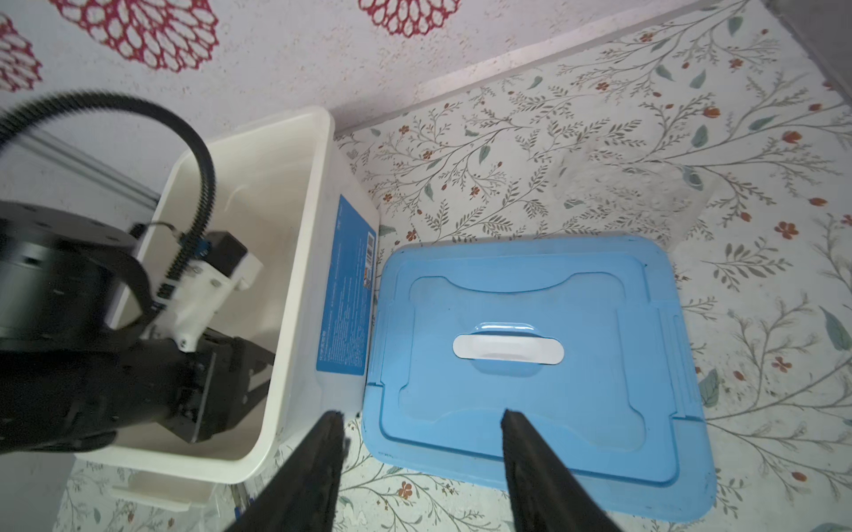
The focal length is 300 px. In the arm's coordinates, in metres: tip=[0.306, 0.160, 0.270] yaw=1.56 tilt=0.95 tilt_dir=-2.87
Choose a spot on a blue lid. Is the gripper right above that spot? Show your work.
Blue lid: pixel (530, 285)
Going straight down, the gripper lands at: (507, 410)
Offset right in the image: about 0.040 m
Offset up in the image: about 0.121 m
Image right, in the arm's axes = (cos(yaw), sin(yaw)) = (cos(1.56), sin(1.56)) = (0.011, 1.000)
Image up, in the arm's axes = (-sin(yaw), cos(yaw)) = (-1.000, 0.011)
Move = offset right * image right + offset up * image up = 0.040 * (0.011, 1.000) + 0.121 * (-1.000, 0.011) = (-0.121, 0.041) m
Goal = tip + move = (0.306, 0.160) + (-0.121, 0.041) = (0.185, 0.201) m
Distance to move = sqrt((-0.121)^2 + 0.041^2) = 0.128 m
Lined up (within 0.02 m)? 0.128 >= 0.02, so no
